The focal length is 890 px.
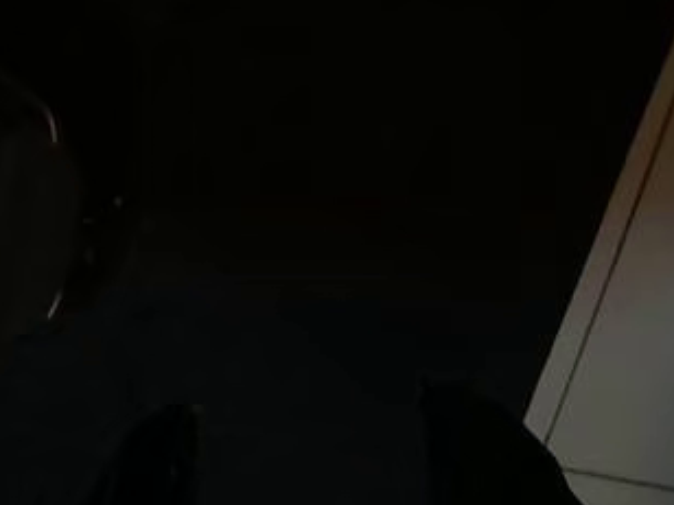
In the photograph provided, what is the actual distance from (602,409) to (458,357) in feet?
0.471

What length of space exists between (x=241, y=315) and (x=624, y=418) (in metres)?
0.343

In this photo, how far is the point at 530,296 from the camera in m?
0.716

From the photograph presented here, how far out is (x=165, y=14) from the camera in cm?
59.4

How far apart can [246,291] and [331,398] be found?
0.116 metres

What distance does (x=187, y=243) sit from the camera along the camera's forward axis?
65.2cm

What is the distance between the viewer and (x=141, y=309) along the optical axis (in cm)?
66.4

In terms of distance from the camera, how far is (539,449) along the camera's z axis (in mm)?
91

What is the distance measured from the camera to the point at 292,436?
71.6 cm

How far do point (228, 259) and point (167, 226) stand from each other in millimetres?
52

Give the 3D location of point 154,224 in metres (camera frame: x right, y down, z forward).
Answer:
(-0.135, -0.021, 0.643)

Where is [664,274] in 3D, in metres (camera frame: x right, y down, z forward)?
(0.257, 0.018, 0.736)

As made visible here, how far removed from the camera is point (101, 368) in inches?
26.60

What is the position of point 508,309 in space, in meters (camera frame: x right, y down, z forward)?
(0.133, 0.045, 0.715)

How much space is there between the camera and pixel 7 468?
27.22 inches

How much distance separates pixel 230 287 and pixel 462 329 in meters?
0.187

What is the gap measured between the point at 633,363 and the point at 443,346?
16.7 cm

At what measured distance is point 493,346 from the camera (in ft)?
2.373
